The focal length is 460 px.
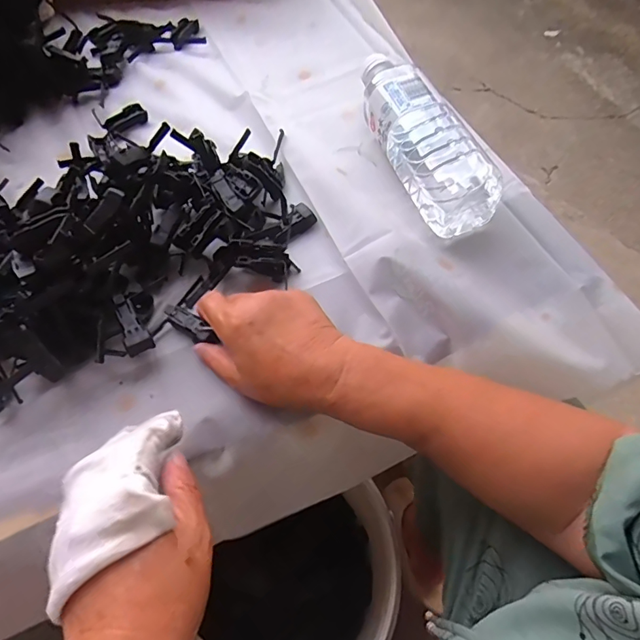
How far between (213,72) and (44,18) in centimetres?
18.9

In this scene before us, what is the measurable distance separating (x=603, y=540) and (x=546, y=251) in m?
0.22

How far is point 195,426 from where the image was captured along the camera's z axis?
1.084ft

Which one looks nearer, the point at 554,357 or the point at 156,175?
the point at 554,357

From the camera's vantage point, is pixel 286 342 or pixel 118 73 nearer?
pixel 286 342

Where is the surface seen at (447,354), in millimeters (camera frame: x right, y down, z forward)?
(100, 27, 359)

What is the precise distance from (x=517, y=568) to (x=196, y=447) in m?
0.26

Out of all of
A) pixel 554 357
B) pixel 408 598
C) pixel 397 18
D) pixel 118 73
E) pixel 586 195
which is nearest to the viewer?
pixel 554 357

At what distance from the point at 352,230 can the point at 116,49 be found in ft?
1.24

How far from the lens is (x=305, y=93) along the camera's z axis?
50.9 centimetres

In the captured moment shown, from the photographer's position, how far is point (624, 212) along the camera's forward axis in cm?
106.2

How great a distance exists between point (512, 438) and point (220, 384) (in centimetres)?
20.7

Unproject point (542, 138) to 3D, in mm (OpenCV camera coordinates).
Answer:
(617, -503, 1265)

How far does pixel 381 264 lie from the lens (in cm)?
37.1

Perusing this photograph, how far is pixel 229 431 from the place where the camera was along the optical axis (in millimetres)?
333

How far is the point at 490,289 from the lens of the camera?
36.7cm

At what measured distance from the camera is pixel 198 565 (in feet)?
0.75

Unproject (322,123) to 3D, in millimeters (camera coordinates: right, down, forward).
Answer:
(3, -209, 484)

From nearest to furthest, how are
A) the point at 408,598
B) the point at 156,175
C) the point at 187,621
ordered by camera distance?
the point at 187,621 → the point at 156,175 → the point at 408,598

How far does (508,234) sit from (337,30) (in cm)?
34.6

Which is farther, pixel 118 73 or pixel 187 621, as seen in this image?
pixel 118 73

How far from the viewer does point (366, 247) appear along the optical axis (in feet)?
1.25

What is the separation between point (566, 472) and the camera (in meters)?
0.28
